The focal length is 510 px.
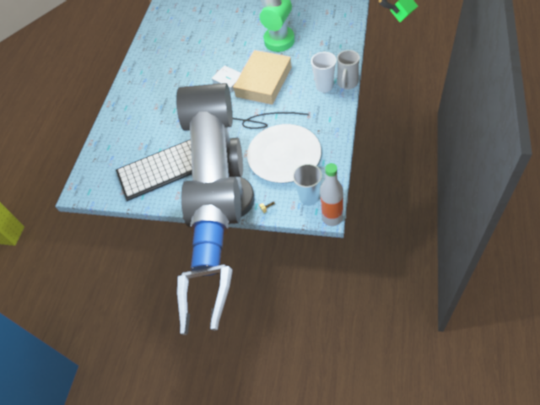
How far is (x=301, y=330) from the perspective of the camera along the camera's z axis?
6.358ft

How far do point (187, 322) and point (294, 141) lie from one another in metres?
0.767

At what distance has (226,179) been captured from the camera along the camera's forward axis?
112.5cm

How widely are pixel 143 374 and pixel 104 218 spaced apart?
2.471ft

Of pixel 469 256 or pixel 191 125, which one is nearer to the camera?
pixel 191 125

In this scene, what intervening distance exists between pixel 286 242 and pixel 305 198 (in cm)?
74.0

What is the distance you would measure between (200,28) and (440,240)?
1238 mm

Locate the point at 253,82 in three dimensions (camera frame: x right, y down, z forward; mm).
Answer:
(-55, -399, 1705)

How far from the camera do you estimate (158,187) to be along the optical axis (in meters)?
1.559

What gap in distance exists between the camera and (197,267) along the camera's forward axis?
1.046 metres

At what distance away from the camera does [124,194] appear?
1551 millimetres

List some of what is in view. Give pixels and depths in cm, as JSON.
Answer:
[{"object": "mug", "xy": [348, 72], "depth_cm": 164.3}, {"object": "plate", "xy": [283, 152], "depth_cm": 158.4}, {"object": "cup", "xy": [307, 179], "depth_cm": 146.2}, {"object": "keyboard", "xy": [155, 170], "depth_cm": 158.4}]

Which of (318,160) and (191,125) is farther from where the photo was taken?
(318,160)

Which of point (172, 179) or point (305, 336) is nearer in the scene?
point (172, 179)

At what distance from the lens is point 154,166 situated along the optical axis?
1593mm

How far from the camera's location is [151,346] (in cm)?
197.2

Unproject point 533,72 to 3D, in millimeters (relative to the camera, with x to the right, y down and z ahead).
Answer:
(1313, -649, 2523)

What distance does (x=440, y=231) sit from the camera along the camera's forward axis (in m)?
2.010
